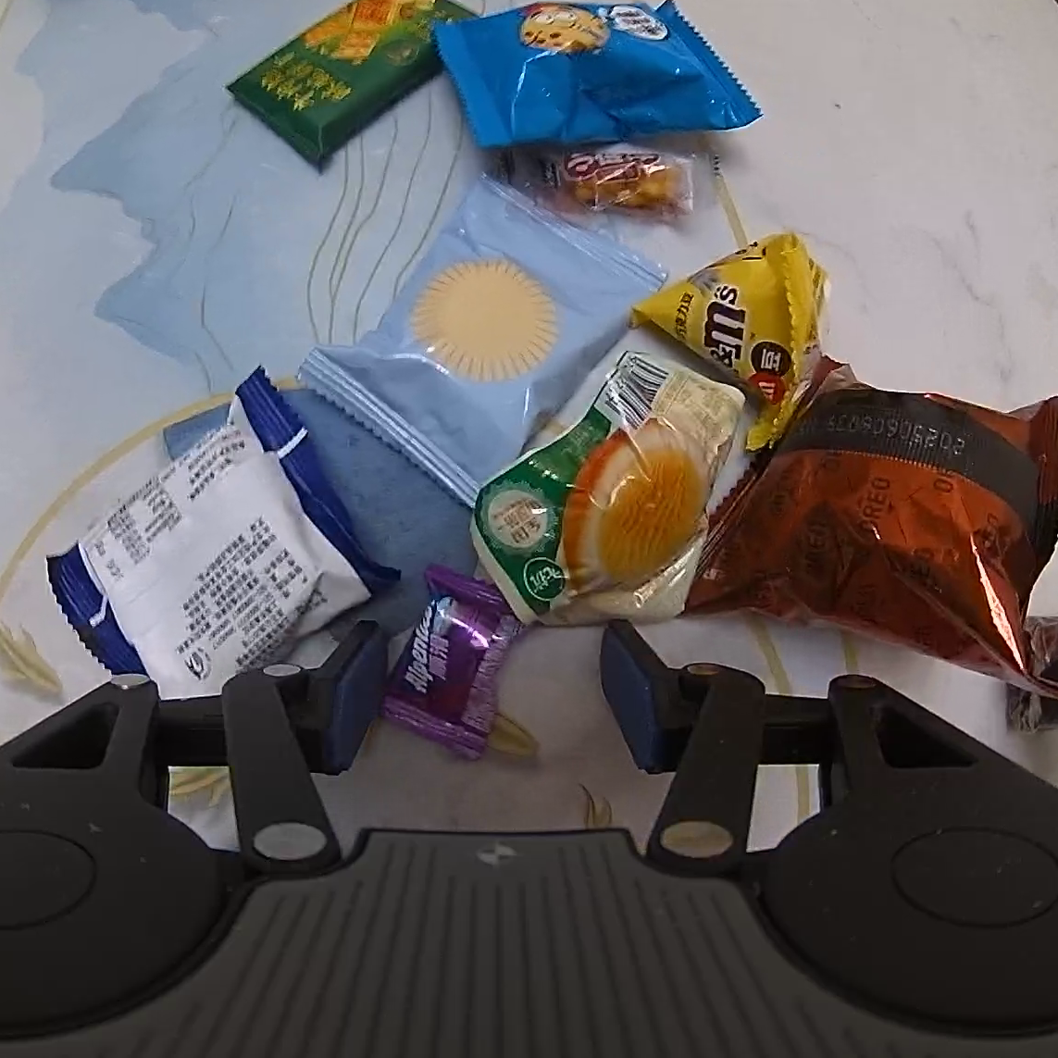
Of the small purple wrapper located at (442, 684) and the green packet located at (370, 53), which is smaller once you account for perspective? The small purple wrapper
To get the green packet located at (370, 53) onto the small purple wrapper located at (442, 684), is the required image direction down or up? Down
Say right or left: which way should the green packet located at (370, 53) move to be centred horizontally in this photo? Right
